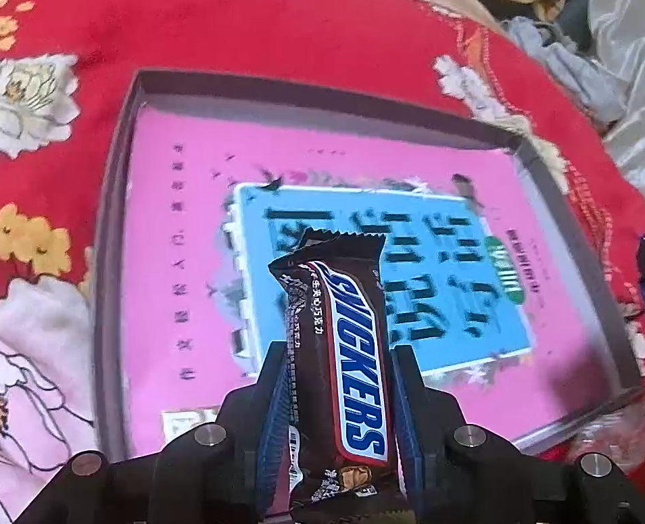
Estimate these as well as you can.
### Estimate the distance between the camera and point 435,122. Report lengths in centimeters.
28.5 centimeters.

### Give me the depth of the pink-lined tray at 117,218. Report lengths in centimeters.
17.1 centimeters.

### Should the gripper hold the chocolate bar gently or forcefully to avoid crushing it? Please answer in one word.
Gently

### Find out if point 447,439 is farther than 5 centimeters from the camera
Yes.

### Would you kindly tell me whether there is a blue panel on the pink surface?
Yes, there is.

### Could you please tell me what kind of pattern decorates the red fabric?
A floral pattern

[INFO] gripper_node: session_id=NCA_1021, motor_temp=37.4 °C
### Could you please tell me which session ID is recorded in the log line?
The recorded session ID is NCA_1021.

